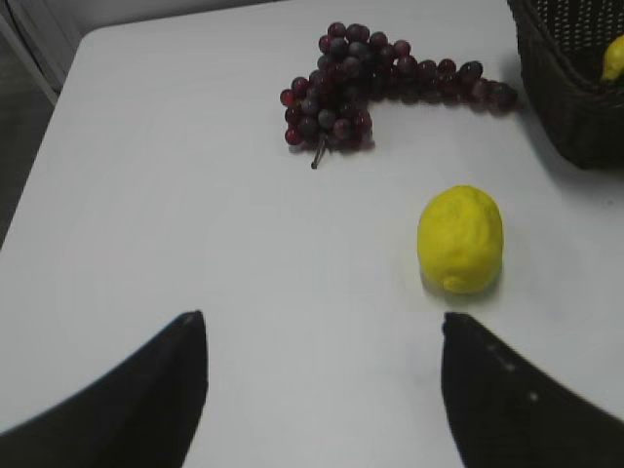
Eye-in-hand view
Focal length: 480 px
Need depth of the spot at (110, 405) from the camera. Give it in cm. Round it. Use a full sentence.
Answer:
Looking through the camera, the spot at (110, 405) is about 8 centimetres away.
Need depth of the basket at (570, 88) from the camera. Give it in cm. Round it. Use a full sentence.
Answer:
Looking through the camera, the basket at (570, 88) is about 36 centimetres away.
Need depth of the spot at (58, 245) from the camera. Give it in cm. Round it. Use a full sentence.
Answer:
Looking through the camera, the spot at (58, 245) is about 41 centimetres away.
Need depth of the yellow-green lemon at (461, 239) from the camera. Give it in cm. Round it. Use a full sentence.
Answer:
Looking through the camera, the yellow-green lemon at (461, 239) is about 33 centimetres away.
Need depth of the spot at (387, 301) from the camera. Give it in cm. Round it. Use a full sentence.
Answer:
Looking through the camera, the spot at (387, 301) is about 37 centimetres away.
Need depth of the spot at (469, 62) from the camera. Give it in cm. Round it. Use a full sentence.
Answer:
Looking through the camera, the spot at (469, 62) is about 47 centimetres away.
